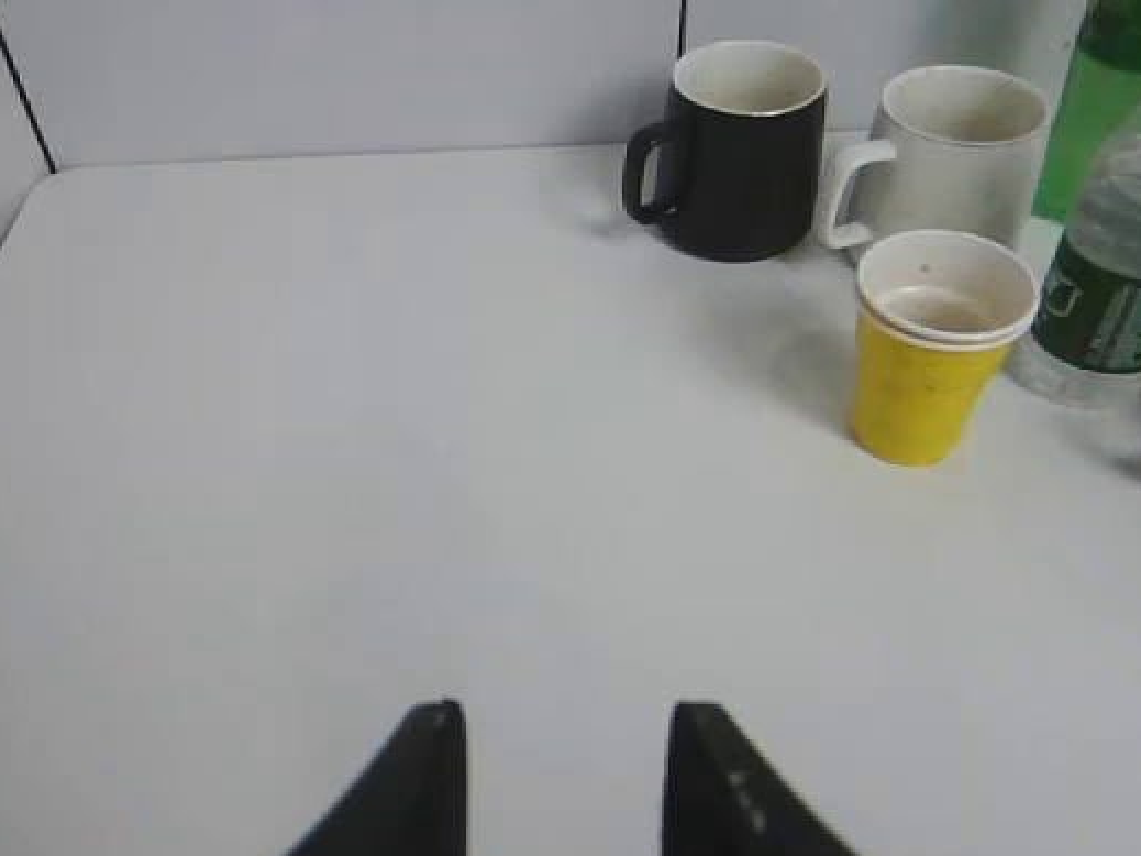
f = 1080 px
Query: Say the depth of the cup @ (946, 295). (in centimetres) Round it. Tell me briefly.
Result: Measured from the camera, the cup @ (946, 295) is 47 centimetres away.
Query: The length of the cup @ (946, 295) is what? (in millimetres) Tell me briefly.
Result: End to end, the cup @ (946, 295) spans about 98 millimetres.
